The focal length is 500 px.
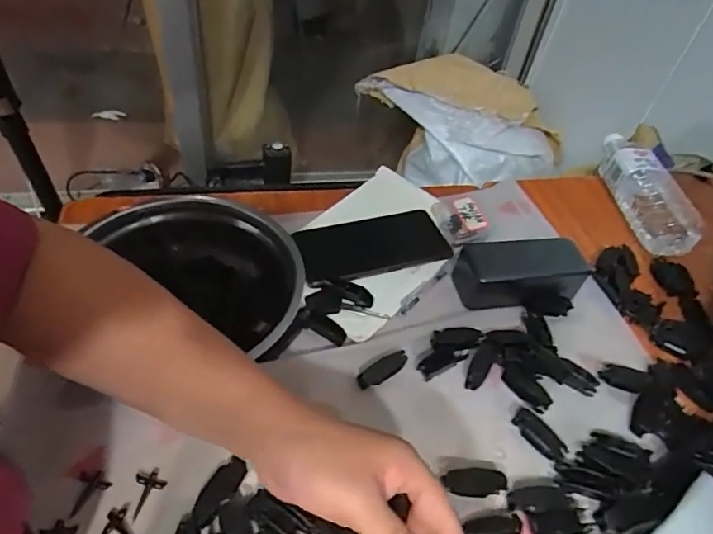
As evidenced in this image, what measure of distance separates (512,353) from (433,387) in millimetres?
83

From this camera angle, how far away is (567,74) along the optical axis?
3.670ft

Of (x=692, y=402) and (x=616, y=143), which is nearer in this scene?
(x=692, y=402)

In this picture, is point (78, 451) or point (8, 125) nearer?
point (78, 451)

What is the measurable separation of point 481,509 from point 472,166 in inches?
33.84

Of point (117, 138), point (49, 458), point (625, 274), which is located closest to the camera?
point (49, 458)

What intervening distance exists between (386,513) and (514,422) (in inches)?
8.42

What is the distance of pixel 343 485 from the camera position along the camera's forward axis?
0.247 m

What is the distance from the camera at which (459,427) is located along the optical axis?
425mm

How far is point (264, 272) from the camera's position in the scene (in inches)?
19.26

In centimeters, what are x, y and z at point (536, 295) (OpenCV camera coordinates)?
(18.5, 2.9, 50.4)

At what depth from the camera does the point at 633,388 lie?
45.7cm

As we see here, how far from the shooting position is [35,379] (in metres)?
0.399

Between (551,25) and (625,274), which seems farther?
(551,25)

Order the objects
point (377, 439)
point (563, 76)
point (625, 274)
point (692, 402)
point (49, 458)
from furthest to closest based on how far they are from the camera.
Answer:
point (563, 76) → point (625, 274) → point (692, 402) → point (49, 458) → point (377, 439)

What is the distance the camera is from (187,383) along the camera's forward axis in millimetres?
284

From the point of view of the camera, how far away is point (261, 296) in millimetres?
488

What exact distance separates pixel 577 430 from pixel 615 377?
7.3cm

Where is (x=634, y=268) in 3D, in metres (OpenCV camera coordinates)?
(0.313, 0.002, 0.550)

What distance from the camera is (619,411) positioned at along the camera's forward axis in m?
0.445

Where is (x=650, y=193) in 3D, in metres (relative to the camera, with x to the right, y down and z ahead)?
(0.363, -0.091, 0.599)

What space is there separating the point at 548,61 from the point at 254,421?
1.108m

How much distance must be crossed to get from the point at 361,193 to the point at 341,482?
1.242 feet
